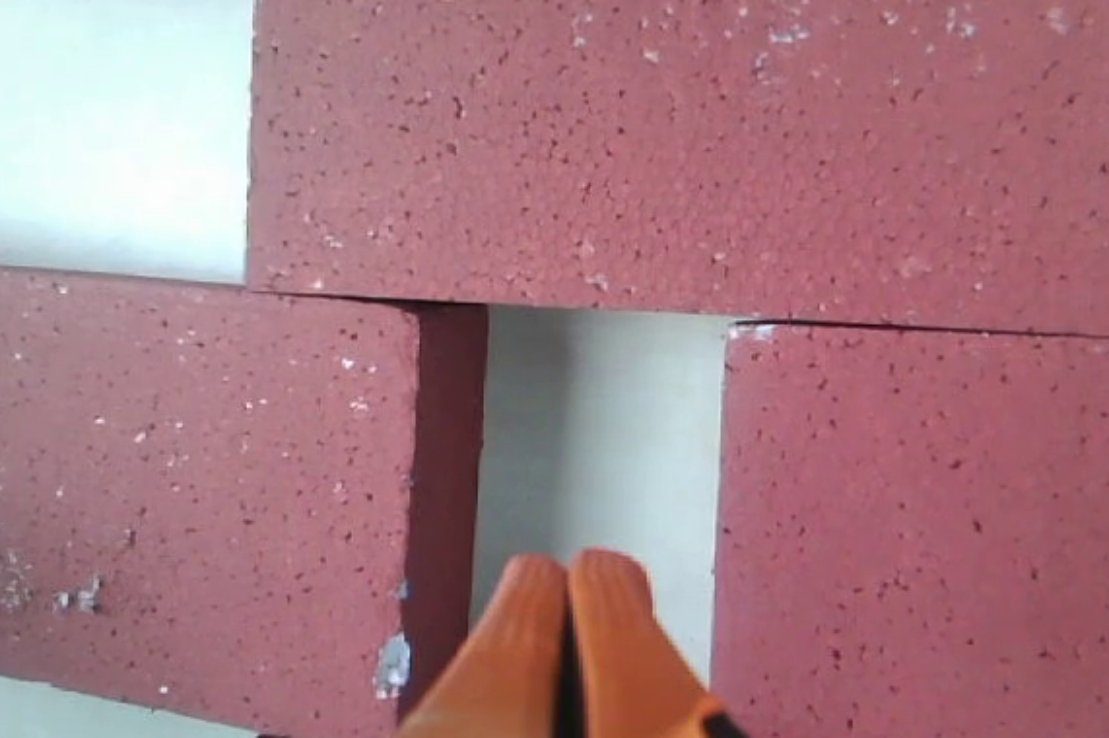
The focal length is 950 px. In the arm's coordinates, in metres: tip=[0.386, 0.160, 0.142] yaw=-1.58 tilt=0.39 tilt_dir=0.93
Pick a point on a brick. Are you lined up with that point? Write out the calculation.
Brick: pixel (257, 461)
Spot straight below the gripper: (713, 449)
Error right in the picture ≈ -0.123 m
Error up in the picture ≈ -0.012 m
Picture right, in the arm's axes = (cos(yaw), sin(yaw)) = (cos(-1.58), sin(-1.58)) = (-0.009, -1.000)
Picture up, in the arm's axes = (-sin(yaw), cos(yaw)) = (1.000, -0.009)
Move = error right · picture right + error up · picture up = -0.123 · (-0.009, -1.000) + (-0.012) · (1.000, -0.009) = (-0.011, 0.123) m
Target = tip + move = (0.386, 0.160) + (-0.011, 0.123) = (0.375, 0.283) m
Distance to move = √((-0.011)² + 0.123²) = 0.123 m
Lined up (within 0.02 m)? 0.123 ≥ 0.02, so no
